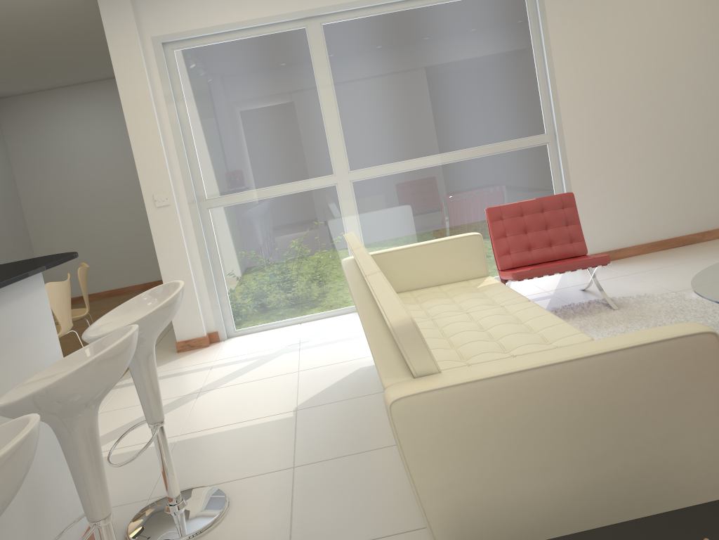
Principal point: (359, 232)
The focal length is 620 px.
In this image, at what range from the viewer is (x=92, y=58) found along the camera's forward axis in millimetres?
7728

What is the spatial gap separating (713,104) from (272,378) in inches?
184

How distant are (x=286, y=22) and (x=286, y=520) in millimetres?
4162

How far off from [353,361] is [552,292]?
6.13 ft

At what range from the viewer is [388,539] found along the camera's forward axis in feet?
7.54

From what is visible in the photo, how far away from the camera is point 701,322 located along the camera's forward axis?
3.83m

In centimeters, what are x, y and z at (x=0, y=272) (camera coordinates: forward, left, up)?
(253, 146, -16)

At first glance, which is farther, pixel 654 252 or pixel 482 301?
pixel 654 252

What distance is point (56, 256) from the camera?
2.84m

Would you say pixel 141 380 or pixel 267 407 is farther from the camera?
pixel 267 407

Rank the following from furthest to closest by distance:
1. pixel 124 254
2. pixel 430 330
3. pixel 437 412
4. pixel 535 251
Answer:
1. pixel 124 254
2. pixel 535 251
3. pixel 430 330
4. pixel 437 412

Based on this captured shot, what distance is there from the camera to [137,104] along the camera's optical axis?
5.23 metres

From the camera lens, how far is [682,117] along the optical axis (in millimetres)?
5730

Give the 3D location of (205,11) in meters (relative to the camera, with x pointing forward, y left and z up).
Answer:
(5.29, 1.31, 1.88)

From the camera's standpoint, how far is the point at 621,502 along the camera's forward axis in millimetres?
1795

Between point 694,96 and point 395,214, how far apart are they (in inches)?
117

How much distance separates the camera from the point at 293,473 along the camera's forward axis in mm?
2935

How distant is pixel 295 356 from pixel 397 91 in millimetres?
2499

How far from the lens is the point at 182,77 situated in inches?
212

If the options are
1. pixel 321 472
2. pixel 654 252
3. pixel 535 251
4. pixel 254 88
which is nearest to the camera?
pixel 321 472

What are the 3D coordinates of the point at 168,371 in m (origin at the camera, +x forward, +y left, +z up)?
(4.98, 1.53, -1.11)

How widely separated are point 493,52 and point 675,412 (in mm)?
4380

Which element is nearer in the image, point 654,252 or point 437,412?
point 437,412
